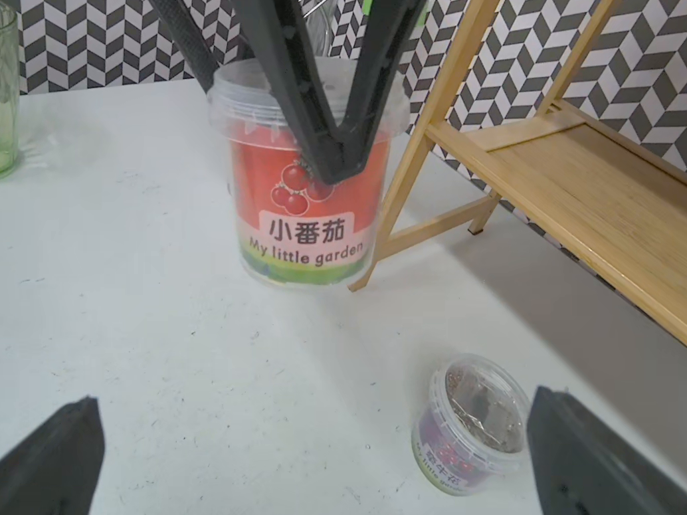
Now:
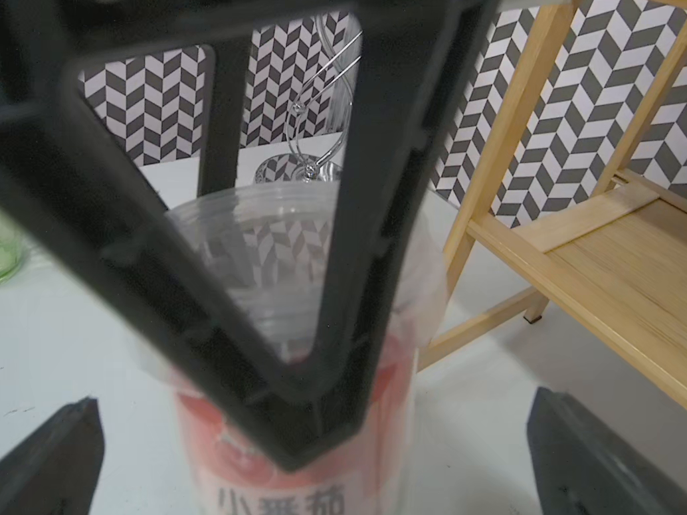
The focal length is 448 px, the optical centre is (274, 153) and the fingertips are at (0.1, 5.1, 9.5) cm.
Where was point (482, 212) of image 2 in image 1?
[439, 119]
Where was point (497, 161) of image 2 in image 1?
[454, 74]
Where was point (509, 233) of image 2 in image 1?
[460, 136]
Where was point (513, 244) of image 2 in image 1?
[462, 144]
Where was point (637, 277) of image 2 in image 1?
[555, 174]
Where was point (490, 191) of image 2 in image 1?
[446, 100]
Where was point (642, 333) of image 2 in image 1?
[550, 205]
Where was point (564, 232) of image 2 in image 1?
[503, 139]
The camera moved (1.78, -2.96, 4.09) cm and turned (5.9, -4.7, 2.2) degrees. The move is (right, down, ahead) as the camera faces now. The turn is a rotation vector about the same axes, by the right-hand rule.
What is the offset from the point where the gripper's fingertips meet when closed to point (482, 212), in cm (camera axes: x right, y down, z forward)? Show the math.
Same point in image 1: (439, 119)
Lens distortion: small, but non-square pixels can throw off triangulation
Depth ≈ 26.3 cm
Right of the camera ≈ 12.2 cm
Down from the camera ≈ 3.2 cm
From the fingertips = (right, down, depth) − fingertips = (12.2, 3.2, 26.3) − (0.1, 5.1, 9.5) = (12.1, -1.9, 16.8) cm
Between the fingers? no
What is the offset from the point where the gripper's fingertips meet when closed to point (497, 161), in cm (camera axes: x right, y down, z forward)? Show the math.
Same point in image 1: (454, 74)
Lens distortion: small, but non-square pixels can throw off triangulation
Depth ≈ 25.7 cm
Right of the camera = (x − centre x) × depth / focal length = (497 − 274) × 25.7 / 448 = 12.8 cm
Down from the camera = (y − centre y) × depth / focal length = (161 − 153) × 25.7 / 448 = 0.5 cm
From the fingertips = (right, down, depth) − fingertips = (12.8, 0.5, 25.7) − (0.1, 5.1, 9.5) = (12.7, -4.6, 16.2) cm
Between the fingers? no
